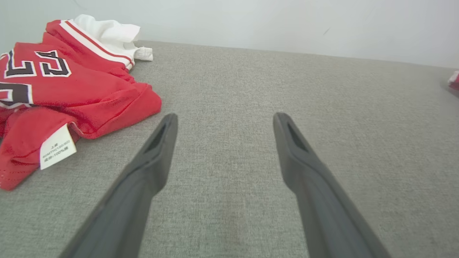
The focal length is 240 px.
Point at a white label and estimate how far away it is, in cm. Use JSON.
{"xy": [57, 149], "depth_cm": 17.3}
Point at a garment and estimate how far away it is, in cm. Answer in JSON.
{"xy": [57, 82], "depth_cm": 20.8}
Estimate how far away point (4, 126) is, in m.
0.189
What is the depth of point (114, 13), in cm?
52.7
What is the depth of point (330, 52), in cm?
60.1
